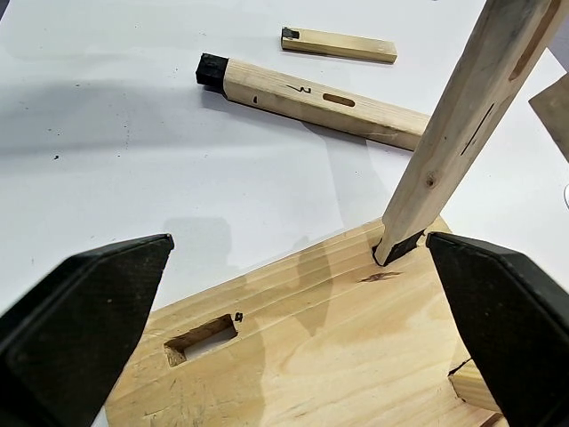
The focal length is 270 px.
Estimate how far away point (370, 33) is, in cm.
34.4
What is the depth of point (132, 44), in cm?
27.1
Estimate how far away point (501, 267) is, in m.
0.07
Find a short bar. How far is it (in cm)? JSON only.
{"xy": [338, 44], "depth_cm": 30.2}
